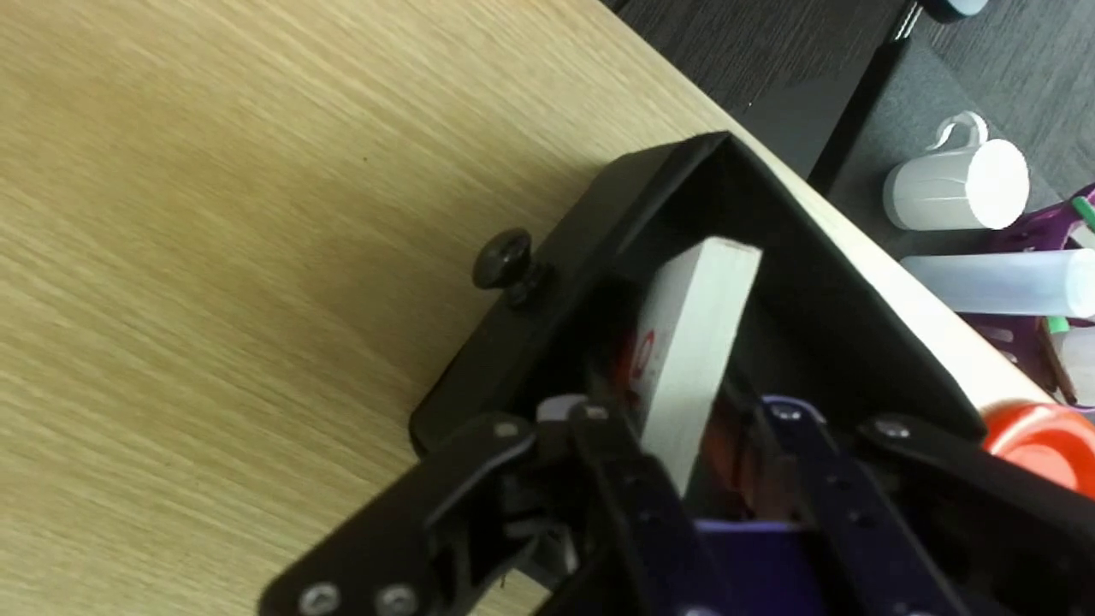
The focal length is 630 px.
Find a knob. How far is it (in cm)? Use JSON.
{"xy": [503, 270], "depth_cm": 19.2}
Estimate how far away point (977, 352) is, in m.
0.33
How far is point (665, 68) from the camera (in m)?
0.26
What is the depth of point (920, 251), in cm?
61.3
